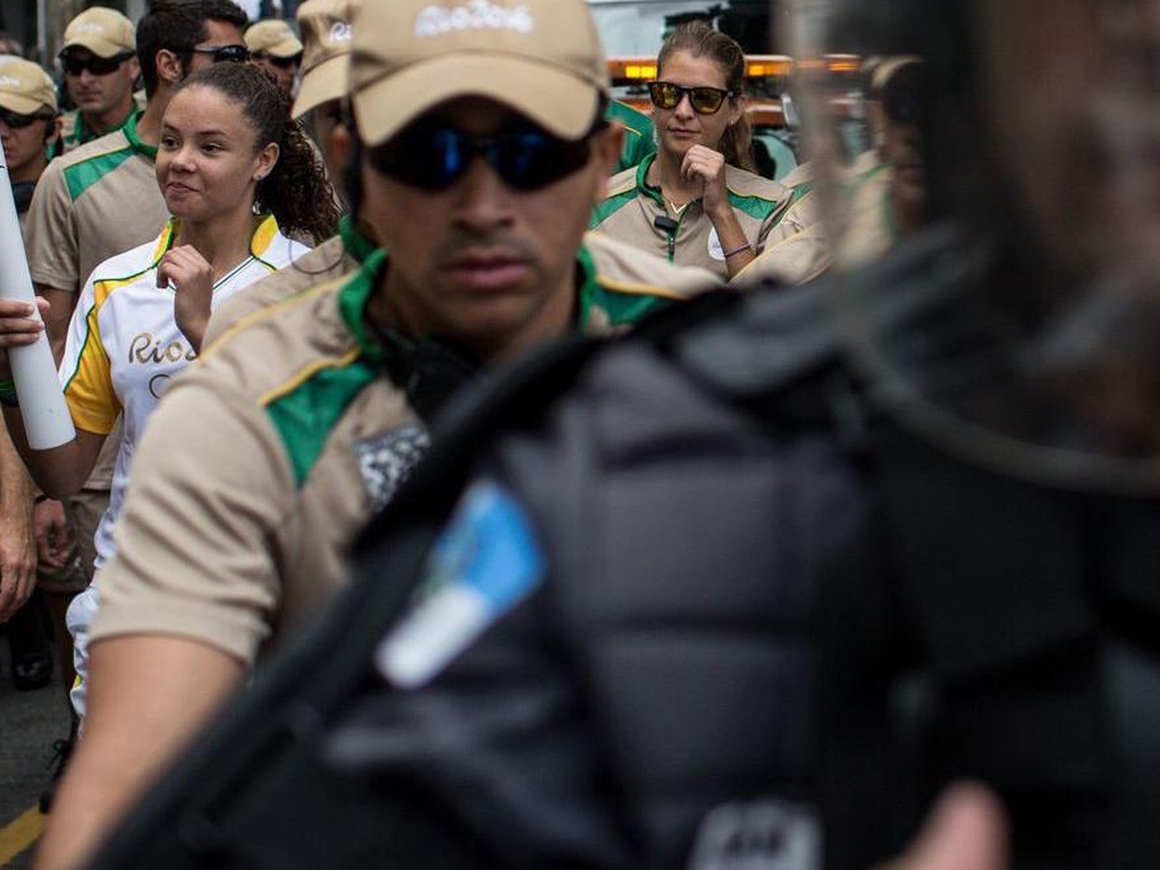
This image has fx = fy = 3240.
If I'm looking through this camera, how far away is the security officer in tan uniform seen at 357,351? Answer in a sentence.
Looking through the camera, the security officer in tan uniform seen at 357,351 is about 2.59 m away.
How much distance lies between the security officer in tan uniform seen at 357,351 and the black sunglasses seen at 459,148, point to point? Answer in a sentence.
A straight line from the security officer in tan uniform seen at 357,351 to the black sunglasses seen at 459,148 would be 0.18 m long.
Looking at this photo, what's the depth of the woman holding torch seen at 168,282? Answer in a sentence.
The woman holding torch seen at 168,282 is at a depth of 3.90 m.
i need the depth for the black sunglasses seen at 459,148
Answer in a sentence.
Relative to the camera, the black sunglasses seen at 459,148 sits at a depth of 2.62 m.
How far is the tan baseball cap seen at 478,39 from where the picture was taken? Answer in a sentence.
Seen from the camera, the tan baseball cap seen at 478,39 lies at a depth of 2.61 m.
